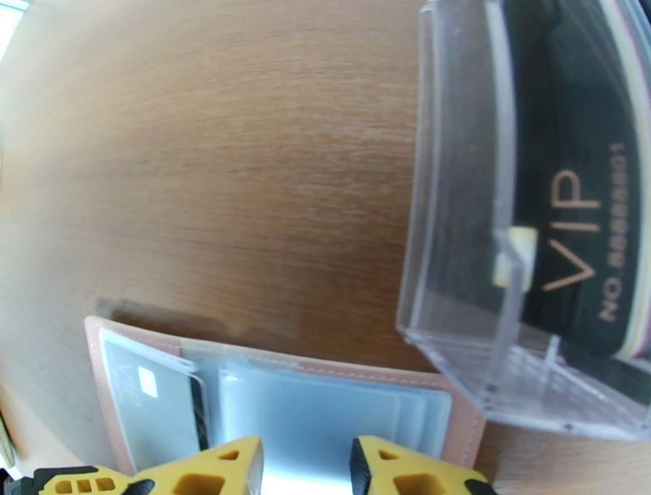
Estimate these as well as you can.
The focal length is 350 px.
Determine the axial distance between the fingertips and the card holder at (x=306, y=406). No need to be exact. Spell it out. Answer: Twelve millimetres.
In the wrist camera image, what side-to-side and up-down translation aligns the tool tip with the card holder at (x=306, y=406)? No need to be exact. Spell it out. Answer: Left by six millimetres / up by two millimetres.
